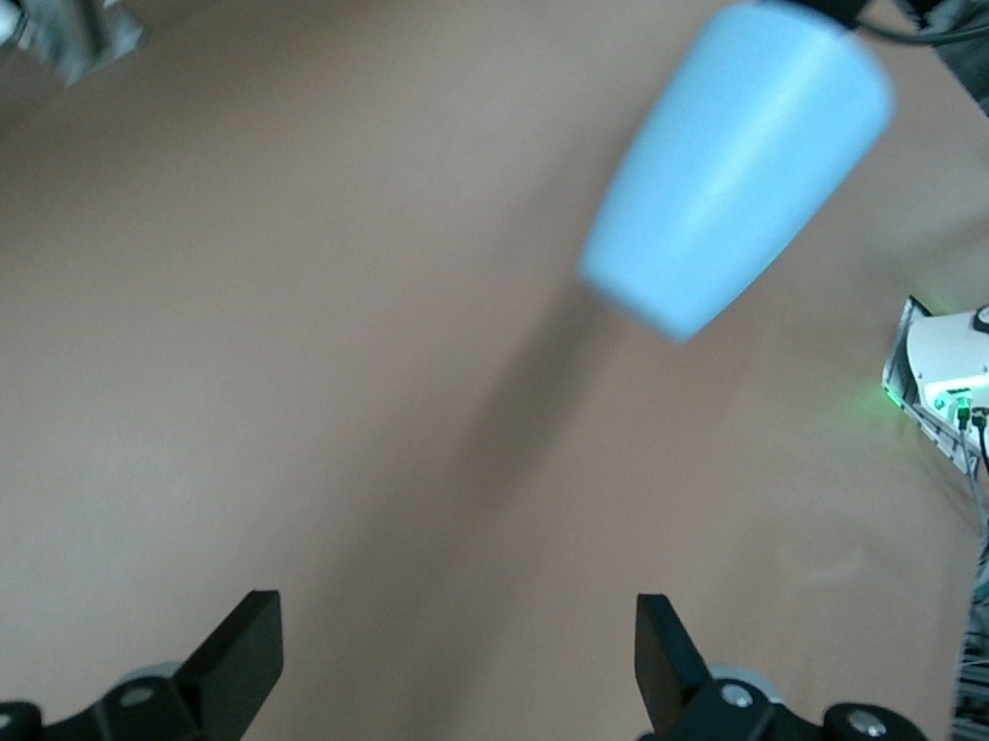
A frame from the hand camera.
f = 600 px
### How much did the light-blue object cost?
Can't tell from the photo.

### State the gripper-frame displacement from the fingertips to the cup seen at column 736, row 161. Round it.
right by 10cm / up by 14cm / forward by 7cm

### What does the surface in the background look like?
It is a plain, smooth beige-brown surface with some soft shadows on it.

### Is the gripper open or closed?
The gripper is open, with a wide gap between its two fingers.

